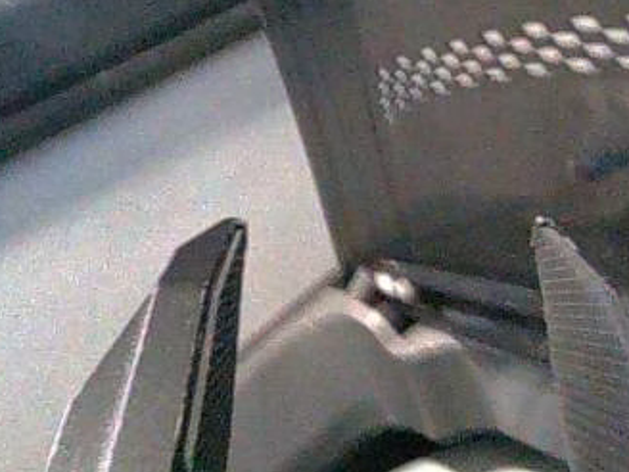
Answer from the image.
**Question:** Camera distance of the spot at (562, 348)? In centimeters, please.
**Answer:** 10.4

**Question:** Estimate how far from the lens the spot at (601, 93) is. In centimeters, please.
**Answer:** 30.0

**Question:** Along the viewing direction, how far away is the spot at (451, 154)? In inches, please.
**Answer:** 15.6

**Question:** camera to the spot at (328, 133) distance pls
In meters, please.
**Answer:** 0.471

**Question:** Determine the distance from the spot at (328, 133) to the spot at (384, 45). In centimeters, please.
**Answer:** 9.6

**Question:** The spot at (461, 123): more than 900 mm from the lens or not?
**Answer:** No.

